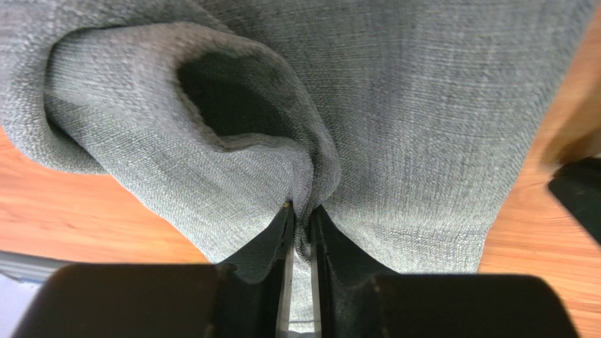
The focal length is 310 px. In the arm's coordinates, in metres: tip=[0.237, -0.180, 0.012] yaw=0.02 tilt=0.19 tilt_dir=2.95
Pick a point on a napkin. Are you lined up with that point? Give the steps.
Napkin: at (409, 126)
Spot straight below the gripper: (303, 210)
Gap right in the image ≈ 0.036 m
Gap up in the image ≈ 0.057 m
Image right, in the arm's axes = (cos(yaw), sin(yaw)) = (cos(0.02), sin(0.02)) = (1.000, 0.020)
Image up, in the arm's axes = (-sin(yaw), cos(yaw)) = (-0.020, 1.000)
Move = gap right × image right + gap up × image up = 0.036 × (1.000, 0.020) + 0.057 × (-0.020, 1.000) = (0.035, 0.058) m
Target = tip + move = (0.237, -0.180) + (0.035, 0.058) = (0.272, -0.122) m
Distance to move = √(0.035² + 0.058²) = 0.068 m
Lined up (within 0.02 m)? 0.068 ≥ 0.02, so no
